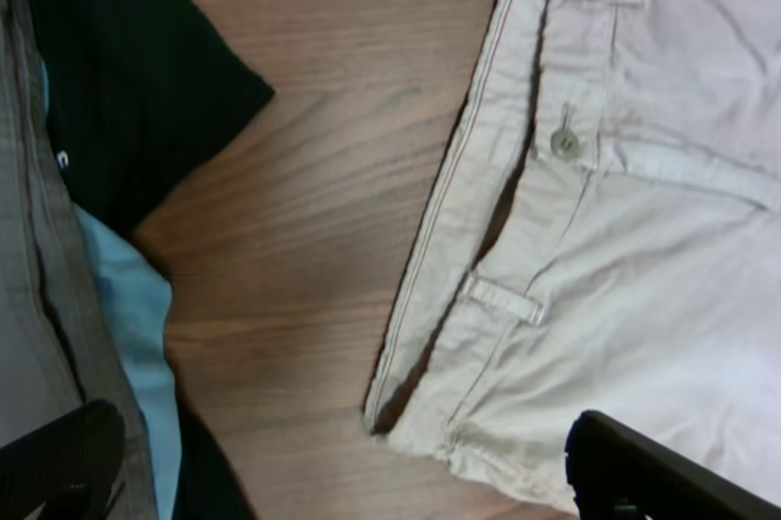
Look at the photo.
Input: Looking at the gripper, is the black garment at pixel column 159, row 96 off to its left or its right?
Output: left
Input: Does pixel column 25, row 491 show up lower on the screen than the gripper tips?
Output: yes
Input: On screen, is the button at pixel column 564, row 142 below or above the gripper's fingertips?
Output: above
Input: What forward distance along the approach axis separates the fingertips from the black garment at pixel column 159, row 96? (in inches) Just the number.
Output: 7.6
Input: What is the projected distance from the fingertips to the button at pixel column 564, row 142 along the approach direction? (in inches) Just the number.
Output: 8.5
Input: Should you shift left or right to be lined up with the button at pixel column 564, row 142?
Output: right
